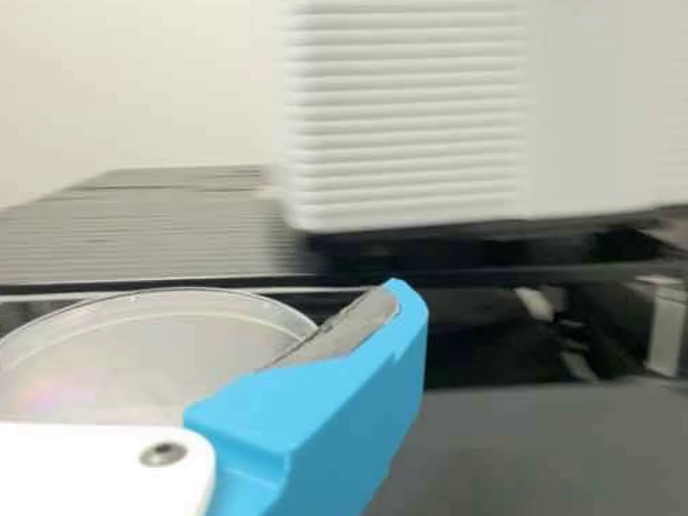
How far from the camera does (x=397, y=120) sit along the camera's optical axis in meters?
0.329

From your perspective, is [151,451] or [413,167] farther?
[413,167]

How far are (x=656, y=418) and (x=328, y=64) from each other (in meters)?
0.219

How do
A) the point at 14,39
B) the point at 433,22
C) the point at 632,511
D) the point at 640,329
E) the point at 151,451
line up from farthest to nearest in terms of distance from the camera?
the point at 14,39 > the point at 640,329 > the point at 433,22 > the point at 632,511 > the point at 151,451

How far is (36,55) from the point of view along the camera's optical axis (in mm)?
979

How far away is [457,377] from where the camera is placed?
597 mm

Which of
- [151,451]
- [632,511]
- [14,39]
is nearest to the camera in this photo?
[151,451]

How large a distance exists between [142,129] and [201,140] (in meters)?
0.093

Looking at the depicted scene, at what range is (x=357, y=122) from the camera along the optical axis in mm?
328

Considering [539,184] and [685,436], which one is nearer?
[685,436]

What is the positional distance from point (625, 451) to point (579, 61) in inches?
8.23

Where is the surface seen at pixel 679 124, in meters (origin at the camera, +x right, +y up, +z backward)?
(0.187, 0.075, -0.343)

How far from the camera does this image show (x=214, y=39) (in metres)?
0.969

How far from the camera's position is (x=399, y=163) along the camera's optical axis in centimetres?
33.6

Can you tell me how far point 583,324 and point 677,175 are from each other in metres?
0.261

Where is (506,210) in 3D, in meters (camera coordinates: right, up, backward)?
(0.092, 0.027, -0.348)

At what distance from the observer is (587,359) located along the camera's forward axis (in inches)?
22.57

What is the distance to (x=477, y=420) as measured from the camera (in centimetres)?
22.4

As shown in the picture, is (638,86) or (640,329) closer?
(638,86)

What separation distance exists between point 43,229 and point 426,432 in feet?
1.637

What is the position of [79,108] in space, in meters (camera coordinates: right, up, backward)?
(-0.422, 0.240, -1.003)

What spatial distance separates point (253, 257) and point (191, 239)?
89 mm

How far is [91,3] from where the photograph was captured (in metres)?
0.956
